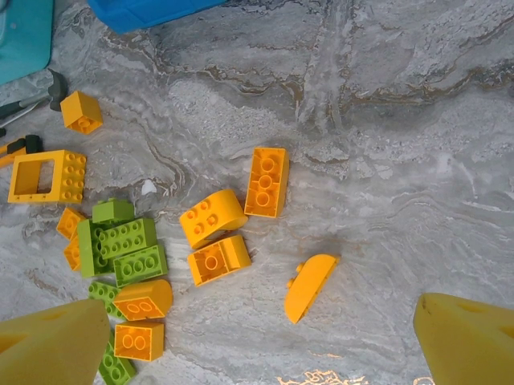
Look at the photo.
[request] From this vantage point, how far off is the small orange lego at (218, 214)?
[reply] 0.285 m
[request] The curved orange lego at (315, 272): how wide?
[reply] 0.021 m
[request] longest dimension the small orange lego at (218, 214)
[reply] 0.058 m
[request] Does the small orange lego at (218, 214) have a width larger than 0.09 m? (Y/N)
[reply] N
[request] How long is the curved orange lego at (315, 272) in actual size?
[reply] 0.058 m
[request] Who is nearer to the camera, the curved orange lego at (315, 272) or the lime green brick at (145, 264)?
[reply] the curved orange lego
